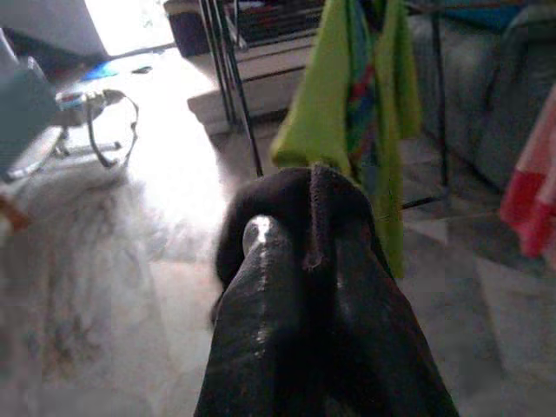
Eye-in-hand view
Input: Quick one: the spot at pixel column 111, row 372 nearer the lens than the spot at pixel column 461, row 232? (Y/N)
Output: Y
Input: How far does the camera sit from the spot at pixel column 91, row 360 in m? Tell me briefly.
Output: About 0.834m from the camera.
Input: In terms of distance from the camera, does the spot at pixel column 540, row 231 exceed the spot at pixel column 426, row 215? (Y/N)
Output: N
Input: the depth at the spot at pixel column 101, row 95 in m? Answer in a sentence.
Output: It's roughly 1.403m from the lens.
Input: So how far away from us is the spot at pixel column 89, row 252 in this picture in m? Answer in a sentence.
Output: It's about 1.100m away.
